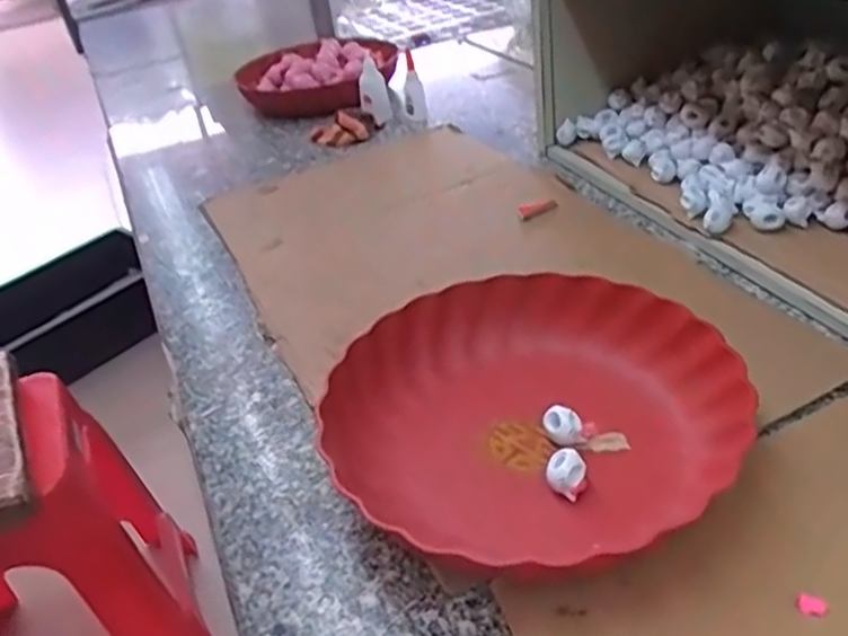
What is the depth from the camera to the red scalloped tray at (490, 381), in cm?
46.0
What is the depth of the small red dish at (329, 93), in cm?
114.7
